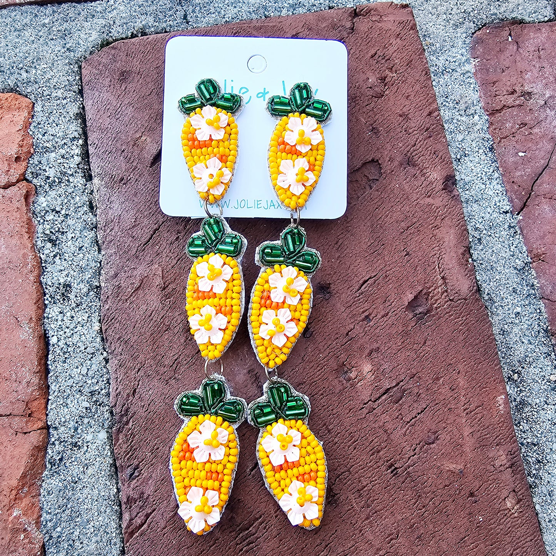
Tell me how far into the scene the white display card at [253, 121] sits, measured from the camera. Use a full sentence. The camera's distance to the white display card at [253, 121] comes out to 9.0 inches.
What's the straight distance from the white display card at [253, 121] over to the green beaded carrot top at [212, 402]? Use a full sentence. The actual distance between the white display card at [253, 121] and the green beaded carrot top at [212, 402] is close to 3.1 inches.
Estimate the distance from the camera to point [35, 0]. Use a full sentence. The estimated depth of point [35, 0] from the camera is 9.1 inches.
distance camera the beaded carrot earring at [210, 312]
Use a full sentence. The estimated depth of the beaded carrot earring at [210, 312] from the camera is 8.5 inches.
What's the range from the camera to the bottom carrot charm at [206, 452]? Use a full sentence. The distance from the camera to the bottom carrot charm at [206, 452] is 8.3 inches.
Q: distance between the top carrot charm at [296, 144] and point [148, 175]? Use a full sentence. The top carrot charm at [296, 144] and point [148, 175] sit about 1.7 inches from each other.
Let me know the depth of point [436, 137]. Tell me briefly. The depth of point [436, 137] is 8.9 inches.
